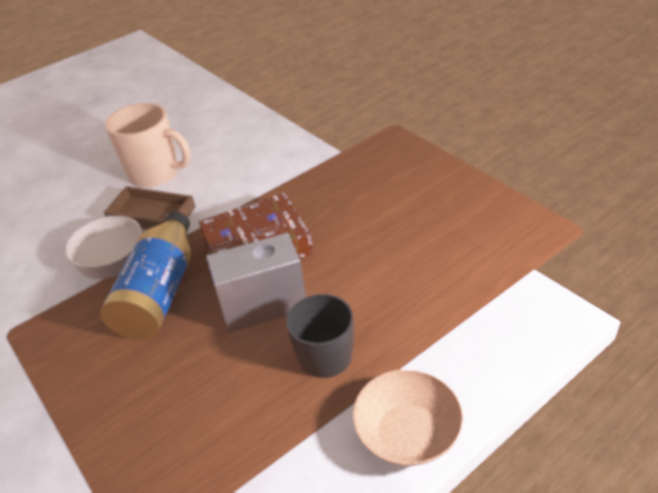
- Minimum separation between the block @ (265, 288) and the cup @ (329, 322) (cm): 3.5
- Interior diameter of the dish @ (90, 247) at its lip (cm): 8.5
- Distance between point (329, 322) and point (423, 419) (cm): 13.3
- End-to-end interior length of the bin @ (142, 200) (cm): 8.9
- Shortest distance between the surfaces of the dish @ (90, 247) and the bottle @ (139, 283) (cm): 1.2
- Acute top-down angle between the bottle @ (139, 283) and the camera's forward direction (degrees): 13
